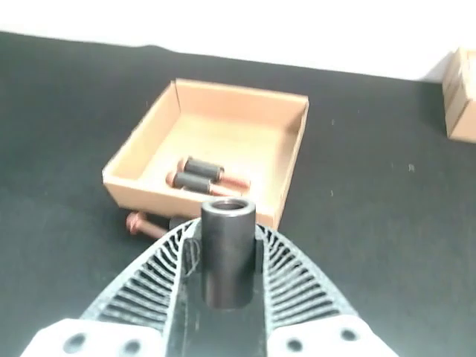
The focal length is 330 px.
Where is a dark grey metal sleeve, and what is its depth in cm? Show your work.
Pixel: (192, 182)
Edge pixels: (175, 178), (209, 186)
Apparent size = √((209 − 175)² + (186 − 178)²) = 35 px
True size ≈ 3.4 cm
Distance = focal length × true size / apparent size = 330 × 3.4 / 35 = 32.1 cm
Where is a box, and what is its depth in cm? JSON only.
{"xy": [460, 76], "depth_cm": 36.1}
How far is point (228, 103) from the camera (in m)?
0.382
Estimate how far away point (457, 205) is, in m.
0.311
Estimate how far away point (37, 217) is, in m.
0.317
